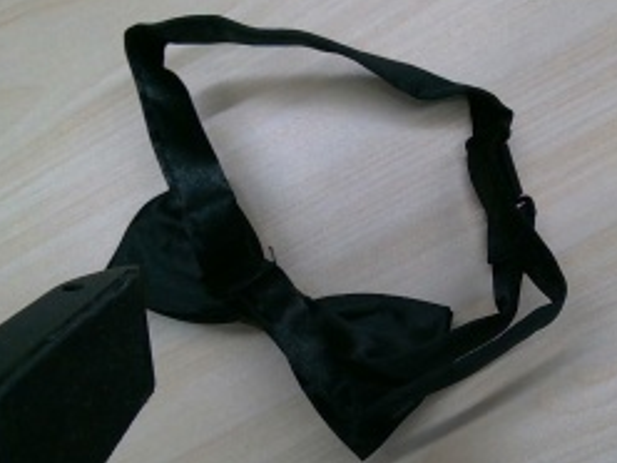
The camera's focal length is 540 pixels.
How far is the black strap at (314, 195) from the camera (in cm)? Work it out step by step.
Real size ~ 12.4 cm
Endpoints: (133, 66), (518, 340)
Apparent size = sqrt((518 - 133)**2 + (340 - 66)**2) = 473 px
Distance from the camera = focal length * real size / apparent size = 540 * 12.4 / 473 = 14.2 cm
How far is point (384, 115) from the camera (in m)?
0.174
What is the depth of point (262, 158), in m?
0.174
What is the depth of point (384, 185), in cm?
17.1
